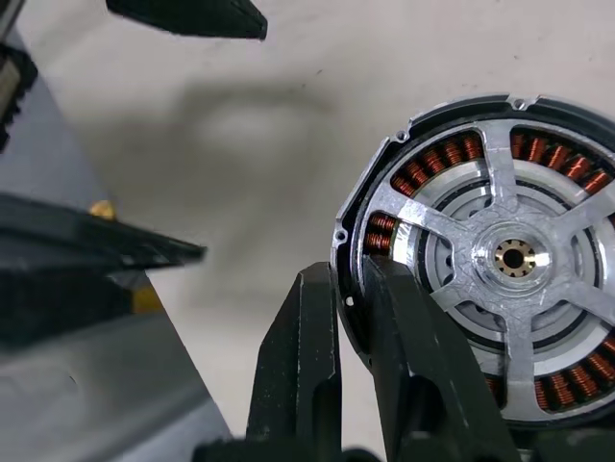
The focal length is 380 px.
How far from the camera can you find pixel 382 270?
8.8cm

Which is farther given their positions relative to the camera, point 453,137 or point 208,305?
point 208,305

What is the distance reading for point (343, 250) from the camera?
9.9 cm

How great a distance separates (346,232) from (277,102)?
0.087 metres

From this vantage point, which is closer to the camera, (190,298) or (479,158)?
(479,158)

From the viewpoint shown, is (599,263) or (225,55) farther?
(225,55)

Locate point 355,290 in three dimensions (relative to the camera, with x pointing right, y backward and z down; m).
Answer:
(0.013, -0.096, 0.015)

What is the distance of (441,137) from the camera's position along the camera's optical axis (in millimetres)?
93

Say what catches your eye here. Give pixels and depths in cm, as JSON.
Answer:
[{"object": "thin silver spoked rotor", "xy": [509, 261], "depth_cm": 9.1}]

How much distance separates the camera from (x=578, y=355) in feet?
0.281

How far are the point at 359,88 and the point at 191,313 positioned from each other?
0.373ft

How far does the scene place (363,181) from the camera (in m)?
0.098

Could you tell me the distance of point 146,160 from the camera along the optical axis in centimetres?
17.2

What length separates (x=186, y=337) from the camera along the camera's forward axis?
150 mm

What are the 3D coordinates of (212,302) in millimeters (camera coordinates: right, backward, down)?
(-36, -151, 28)

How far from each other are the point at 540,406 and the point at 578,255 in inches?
1.46

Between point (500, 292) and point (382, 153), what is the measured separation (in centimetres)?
4.4

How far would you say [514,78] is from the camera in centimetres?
14.0
